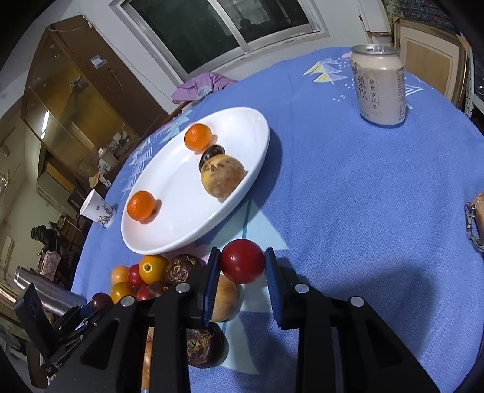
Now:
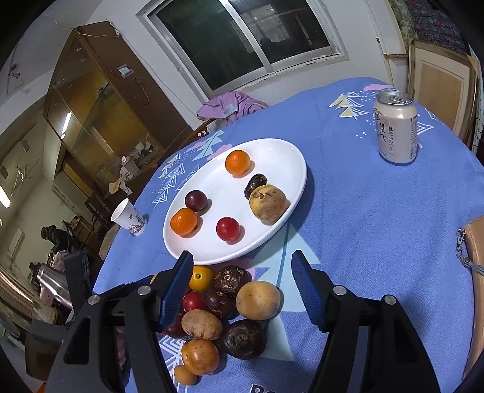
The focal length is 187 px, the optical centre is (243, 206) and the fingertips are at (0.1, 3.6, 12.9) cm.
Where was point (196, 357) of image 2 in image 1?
[147, 361]
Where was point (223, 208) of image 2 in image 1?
[182, 187]
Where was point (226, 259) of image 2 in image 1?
[176, 245]
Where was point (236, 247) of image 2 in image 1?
[188, 230]
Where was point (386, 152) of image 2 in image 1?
[369, 112]
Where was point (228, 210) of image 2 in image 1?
[186, 189]
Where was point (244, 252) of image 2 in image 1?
[194, 237]
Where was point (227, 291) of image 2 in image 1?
[176, 285]
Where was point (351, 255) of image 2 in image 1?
[329, 237]
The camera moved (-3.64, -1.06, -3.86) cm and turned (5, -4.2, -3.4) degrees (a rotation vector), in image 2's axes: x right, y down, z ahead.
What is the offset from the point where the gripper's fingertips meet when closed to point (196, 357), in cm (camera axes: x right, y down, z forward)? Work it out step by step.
Same point in image 1: (147, 361)
Lens distortion: too large to triangulate
Depth ~ 13.1 cm
Right of the camera ~ -4.5 cm
Down from the camera ~ 14.5 cm
From the fingertips = (right, down, depth) - fingertips = (-4.5, 14.5, 13.1) - (0.1, 3.6, 12.9) = (-4.6, 10.9, 0.2) cm
Would closing now pinch that exact spot? no
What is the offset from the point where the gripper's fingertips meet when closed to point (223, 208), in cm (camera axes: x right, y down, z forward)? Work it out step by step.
Same point in image 1: (182, 187)
Lens distortion: too large to triangulate
Depth ~ 30.7 cm
Right of the camera = (x - centre x) * depth / focal length = (223 - 243) * 30.7 / 187 = -3.3 cm
Down from the camera = (y - centre y) * depth / focal length = (208 - 206) * 30.7 / 187 = 0.3 cm
From the fingertips = (right, down, depth) - fingertips = (-3.3, 0.3, 30.7) - (0.1, 3.6, 12.9) = (-3.4, -3.3, 17.8) cm
Would closing now pinch that exact spot? no
